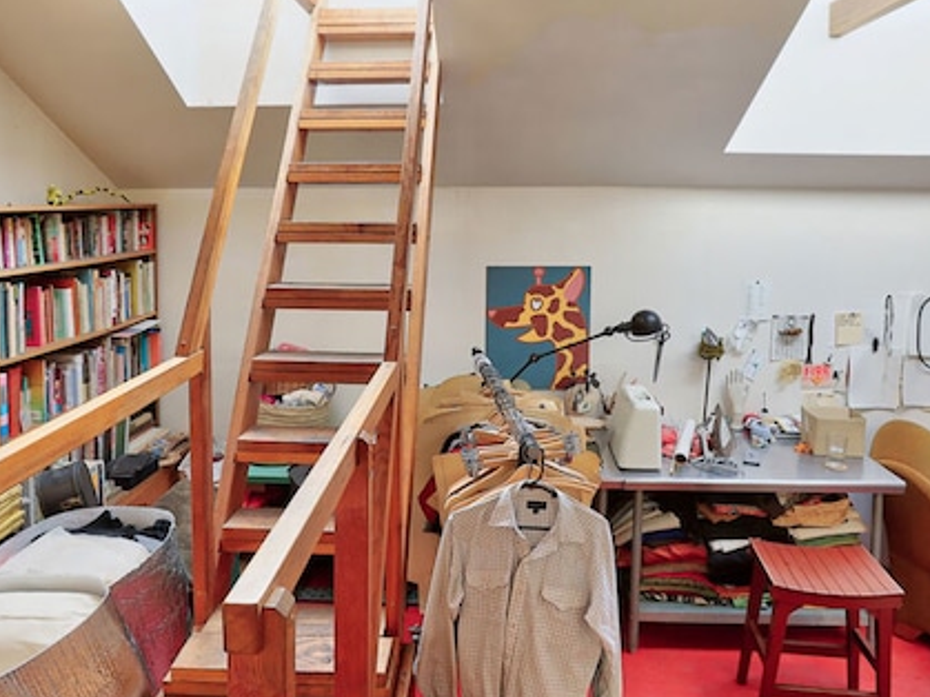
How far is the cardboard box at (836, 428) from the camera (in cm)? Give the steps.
Endpoints: (801, 431), (865, 431)
Actual size ~ 29.0 cm
Apparent size = 865 - 801 = 64 px
Focal length ~ 800 px
Depth = focal length * actual size / apparent size = 800 * 29.0 / 64 = 362.5 cm
